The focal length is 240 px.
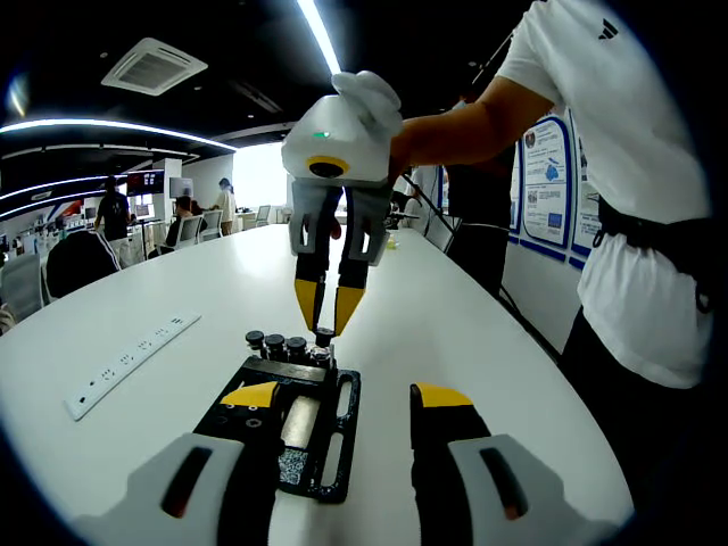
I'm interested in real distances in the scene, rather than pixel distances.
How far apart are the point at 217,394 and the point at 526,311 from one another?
2424 millimetres

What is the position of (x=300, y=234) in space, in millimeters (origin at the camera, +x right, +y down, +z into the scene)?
(-44, -34, 196)

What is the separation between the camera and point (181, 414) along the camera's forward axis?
159 mm

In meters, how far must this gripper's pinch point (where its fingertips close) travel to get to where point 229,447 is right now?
0.081

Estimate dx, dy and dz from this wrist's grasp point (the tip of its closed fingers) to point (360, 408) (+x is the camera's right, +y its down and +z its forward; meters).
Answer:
(0.003, 0.070, 0.090)

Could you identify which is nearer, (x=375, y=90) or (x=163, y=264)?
(x=375, y=90)

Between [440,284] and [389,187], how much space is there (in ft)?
1.447

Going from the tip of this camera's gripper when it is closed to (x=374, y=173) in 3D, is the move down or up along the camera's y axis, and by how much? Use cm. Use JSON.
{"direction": "up", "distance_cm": 12.8}

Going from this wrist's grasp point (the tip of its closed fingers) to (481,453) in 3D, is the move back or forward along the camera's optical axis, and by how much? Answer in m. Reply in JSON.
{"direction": "back", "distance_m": 0.069}

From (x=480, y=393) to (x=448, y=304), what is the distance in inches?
10.04

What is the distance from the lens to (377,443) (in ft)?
0.542

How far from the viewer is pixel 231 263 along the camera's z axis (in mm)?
701

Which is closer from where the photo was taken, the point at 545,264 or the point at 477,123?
the point at 477,123

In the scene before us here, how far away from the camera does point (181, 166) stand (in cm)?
527.2

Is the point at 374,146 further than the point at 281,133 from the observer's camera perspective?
No

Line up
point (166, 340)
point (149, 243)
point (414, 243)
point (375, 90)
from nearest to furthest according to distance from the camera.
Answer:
1. point (375, 90)
2. point (166, 340)
3. point (414, 243)
4. point (149, 243)

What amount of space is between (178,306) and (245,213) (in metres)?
5.248

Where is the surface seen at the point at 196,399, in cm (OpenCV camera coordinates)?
(-16.2, 12.8, 18.4)

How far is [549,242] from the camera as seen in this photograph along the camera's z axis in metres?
1.483

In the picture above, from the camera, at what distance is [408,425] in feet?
0.598

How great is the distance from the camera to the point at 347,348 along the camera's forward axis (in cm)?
30.7

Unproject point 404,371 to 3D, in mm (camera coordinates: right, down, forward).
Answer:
(60, 112, 261)

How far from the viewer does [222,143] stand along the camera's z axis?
4905mm

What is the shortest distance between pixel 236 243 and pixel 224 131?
5276 mm

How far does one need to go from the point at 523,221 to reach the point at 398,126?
2.462 meters

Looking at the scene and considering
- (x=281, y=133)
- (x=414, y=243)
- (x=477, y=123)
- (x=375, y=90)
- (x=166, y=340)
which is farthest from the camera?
(x=281, y=133)

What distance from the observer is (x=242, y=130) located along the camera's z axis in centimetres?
436.7
